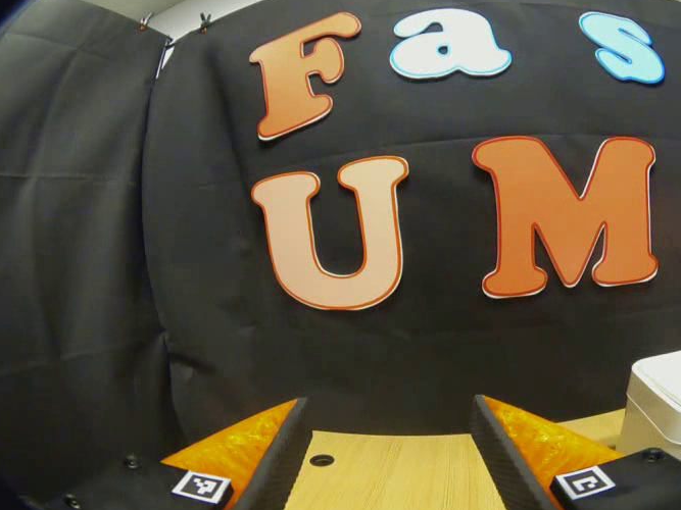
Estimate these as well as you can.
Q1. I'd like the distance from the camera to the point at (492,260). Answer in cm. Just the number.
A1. 51.0

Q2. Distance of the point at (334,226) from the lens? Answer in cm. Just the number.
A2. 57.9

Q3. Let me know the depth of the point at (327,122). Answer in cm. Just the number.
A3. 57.5

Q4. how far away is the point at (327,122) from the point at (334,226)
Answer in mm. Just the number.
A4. 228

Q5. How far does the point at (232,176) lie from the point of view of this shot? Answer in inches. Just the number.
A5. 25.2

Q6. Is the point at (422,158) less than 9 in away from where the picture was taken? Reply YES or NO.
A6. NO

